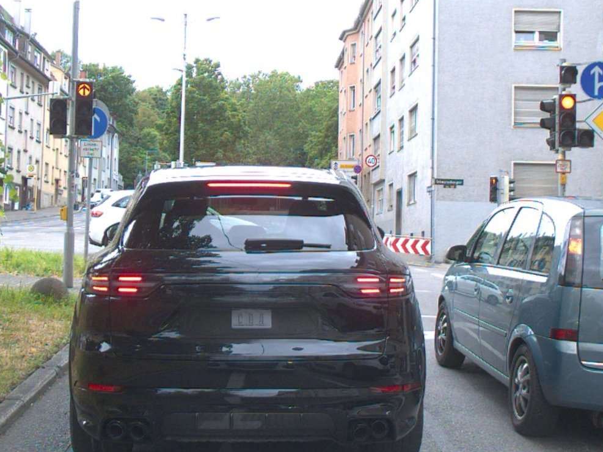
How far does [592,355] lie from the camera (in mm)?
6307

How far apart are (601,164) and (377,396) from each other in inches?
1317

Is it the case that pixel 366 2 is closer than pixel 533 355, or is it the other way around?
pixel 533 355

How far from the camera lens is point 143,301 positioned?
4.87 metres

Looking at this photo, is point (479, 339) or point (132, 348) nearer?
point (132, 348)

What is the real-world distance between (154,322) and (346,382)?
989mm

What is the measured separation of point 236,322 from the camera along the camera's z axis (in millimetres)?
4837

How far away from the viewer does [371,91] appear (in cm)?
5424

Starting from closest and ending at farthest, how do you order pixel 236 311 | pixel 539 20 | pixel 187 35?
pixel 236 311 → pixel 539 20 → pixel 187 35

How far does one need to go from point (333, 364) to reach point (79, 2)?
470 inches

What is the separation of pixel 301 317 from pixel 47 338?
5.10m

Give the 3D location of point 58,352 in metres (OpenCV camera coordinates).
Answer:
(-2.18, 1.09, 8.85)

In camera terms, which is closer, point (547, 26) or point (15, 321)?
point (15, 321)

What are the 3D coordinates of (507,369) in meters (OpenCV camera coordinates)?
(1.53, 1.01, 7.44)

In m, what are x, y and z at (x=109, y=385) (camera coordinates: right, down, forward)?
(-0.96, 0.76, 4.94)

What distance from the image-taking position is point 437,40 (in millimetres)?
37086

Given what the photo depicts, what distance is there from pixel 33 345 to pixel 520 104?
30080 millimetres

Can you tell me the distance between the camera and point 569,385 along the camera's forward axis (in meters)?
6.33

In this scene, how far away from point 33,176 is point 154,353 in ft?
228

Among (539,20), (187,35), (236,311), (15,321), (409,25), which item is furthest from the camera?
(187,35)

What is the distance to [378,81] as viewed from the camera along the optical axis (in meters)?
52.5

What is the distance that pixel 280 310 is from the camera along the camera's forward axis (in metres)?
4.86

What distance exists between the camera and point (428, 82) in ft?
127
